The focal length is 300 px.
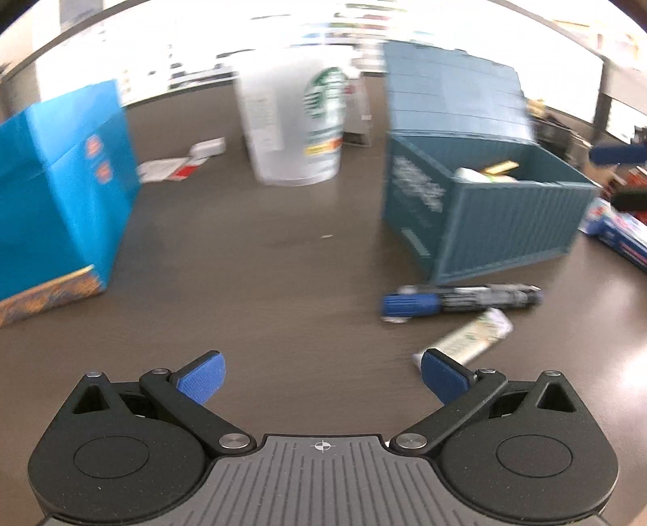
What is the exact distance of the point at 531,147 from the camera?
0.284 meters

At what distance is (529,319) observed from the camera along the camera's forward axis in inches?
8.20

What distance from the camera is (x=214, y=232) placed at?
302 millimetres

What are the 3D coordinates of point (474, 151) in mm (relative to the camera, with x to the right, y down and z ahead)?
(163, -139, 276)

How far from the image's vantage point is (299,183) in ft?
1.215

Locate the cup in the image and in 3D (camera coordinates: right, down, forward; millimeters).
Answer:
(297, 125), at (-31, -176, 312)

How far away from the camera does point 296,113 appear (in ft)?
0.985

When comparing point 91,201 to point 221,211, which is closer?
point 91,201

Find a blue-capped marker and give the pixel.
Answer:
(457, 301)

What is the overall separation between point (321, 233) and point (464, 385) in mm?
221

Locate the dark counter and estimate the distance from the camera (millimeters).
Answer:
(263,283), 245 millimeters

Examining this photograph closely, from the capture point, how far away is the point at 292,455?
5.3 cm

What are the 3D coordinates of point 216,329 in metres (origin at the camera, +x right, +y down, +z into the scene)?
(-0.080, 0.037, 0.211)

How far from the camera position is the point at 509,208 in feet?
0.660

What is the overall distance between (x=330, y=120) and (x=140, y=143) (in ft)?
1.304

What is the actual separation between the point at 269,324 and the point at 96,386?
146 mm

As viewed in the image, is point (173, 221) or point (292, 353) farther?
point (173, 221)

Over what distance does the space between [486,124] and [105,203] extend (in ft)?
1.427

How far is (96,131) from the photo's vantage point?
24.3 centimetres

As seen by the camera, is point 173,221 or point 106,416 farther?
point 173,221

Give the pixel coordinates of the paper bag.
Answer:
(60,194)

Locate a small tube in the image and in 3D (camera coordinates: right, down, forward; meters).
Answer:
(471, 336), at (0.103, 0.040, 0.191)

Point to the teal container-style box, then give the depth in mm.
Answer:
(485, 226), 208 mm
